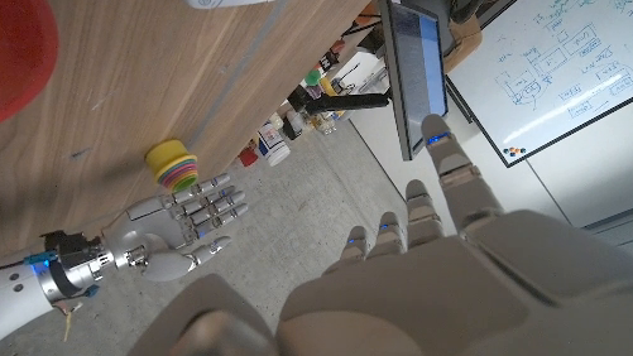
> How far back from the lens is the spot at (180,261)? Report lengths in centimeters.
39 centimeters
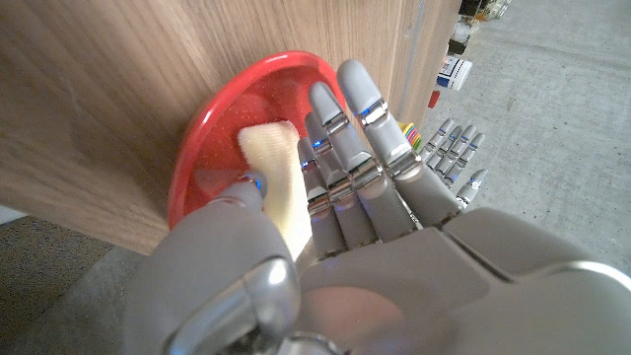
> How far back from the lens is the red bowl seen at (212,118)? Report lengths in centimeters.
11 centimeters
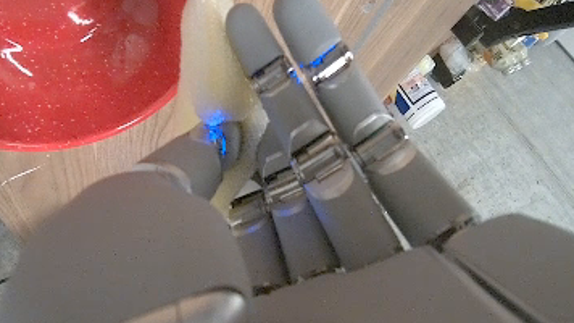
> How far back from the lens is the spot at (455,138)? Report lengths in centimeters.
147 centimeters
